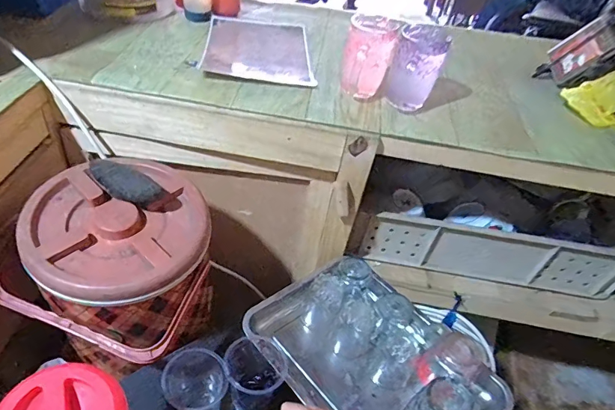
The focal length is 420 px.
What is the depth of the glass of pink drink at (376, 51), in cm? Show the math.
Opposite edges: (378, 15), (355, 99)
Actual size ≈ 14.9 cm
Apparent size = sqrt((378 - 355)^2 + (99 - 15)^2) = 87 px
Distance from the camera = focal length * actual size / apparent size = 420 * 14.9 / 87 = 71.9 cm
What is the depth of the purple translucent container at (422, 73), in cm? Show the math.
Opposite edges: (430, 24), (401, 111)
Actual size ≈ 15.2 cm
Apparent size = sqrt((430 - 401)^2 + (111 - 24)^2) = 92 px
Distance from the camera = focal length * actual size / apparent size = 420 * 15.2 / 92 = 69.4 cm
